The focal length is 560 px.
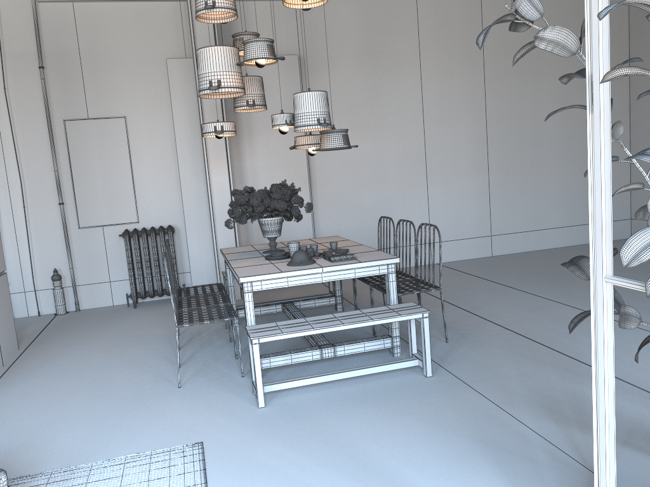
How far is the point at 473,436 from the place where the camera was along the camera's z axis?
3071mm

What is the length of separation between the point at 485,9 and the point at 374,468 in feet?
23.6

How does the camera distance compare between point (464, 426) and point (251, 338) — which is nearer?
point (464, 426)

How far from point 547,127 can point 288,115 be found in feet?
17.1

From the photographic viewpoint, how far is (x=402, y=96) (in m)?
7.88

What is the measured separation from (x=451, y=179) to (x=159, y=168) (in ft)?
13.4

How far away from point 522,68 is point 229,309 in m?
6.15

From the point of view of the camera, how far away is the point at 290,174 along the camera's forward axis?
24.3ft

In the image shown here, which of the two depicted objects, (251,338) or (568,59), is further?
(568,59)

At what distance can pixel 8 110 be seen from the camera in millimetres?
6610

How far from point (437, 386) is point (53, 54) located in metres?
5.92

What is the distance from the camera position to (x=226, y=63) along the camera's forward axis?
4782 millimetres

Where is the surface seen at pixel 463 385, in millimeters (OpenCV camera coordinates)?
(927, 953, 3764)

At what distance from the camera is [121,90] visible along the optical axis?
6950 millimetres

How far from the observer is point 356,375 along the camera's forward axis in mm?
3953

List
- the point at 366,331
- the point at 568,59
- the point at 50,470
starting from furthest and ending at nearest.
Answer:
1. the point at 568,59
2. the point at 366,331
3. the point at 50,470

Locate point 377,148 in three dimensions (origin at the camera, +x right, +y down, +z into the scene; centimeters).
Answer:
(73, -133, 787)

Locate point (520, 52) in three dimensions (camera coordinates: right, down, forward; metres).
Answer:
(0.66, -0.65, 1.91)

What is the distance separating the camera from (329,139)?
4.83 metres

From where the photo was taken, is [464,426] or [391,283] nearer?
[464,426]

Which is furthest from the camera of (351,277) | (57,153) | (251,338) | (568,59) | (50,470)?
(568,59)

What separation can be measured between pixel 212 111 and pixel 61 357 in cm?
320

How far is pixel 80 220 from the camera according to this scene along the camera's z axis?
275 inches
